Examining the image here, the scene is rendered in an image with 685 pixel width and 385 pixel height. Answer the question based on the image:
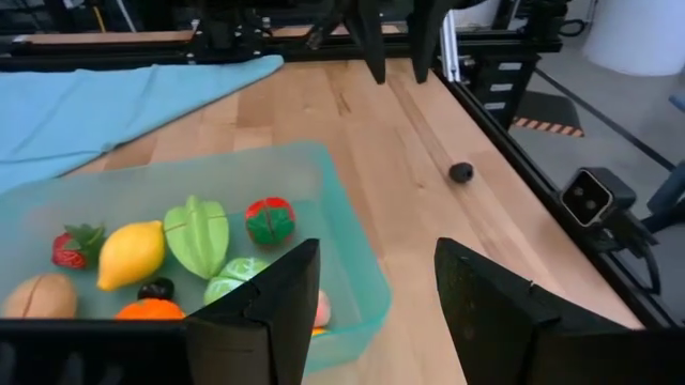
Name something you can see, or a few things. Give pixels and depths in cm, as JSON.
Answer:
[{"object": "tupperware", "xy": [353, 279], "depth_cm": 29.0}]

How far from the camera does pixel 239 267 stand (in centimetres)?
24.5

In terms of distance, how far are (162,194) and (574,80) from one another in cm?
321.1

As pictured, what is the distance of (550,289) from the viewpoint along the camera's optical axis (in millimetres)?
288

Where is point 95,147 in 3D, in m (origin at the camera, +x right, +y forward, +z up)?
(-0.295, 0.405, 0.058)

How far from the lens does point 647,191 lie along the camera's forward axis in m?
1.726

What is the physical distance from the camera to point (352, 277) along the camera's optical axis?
291mm

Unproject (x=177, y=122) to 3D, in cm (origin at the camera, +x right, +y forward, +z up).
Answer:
(-22.4, 45.9, 9.9)

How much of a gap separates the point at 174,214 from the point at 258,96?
280mm

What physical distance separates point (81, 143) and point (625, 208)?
1.885ft

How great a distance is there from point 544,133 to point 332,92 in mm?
1987

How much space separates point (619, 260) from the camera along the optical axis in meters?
0.305

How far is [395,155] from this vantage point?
1.382 feet

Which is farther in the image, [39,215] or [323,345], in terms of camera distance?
[39,215]

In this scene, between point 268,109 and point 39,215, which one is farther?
point 268,109

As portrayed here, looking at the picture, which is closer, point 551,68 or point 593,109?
point 593,109

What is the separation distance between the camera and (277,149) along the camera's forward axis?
31.6 cm

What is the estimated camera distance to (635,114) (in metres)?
2.319
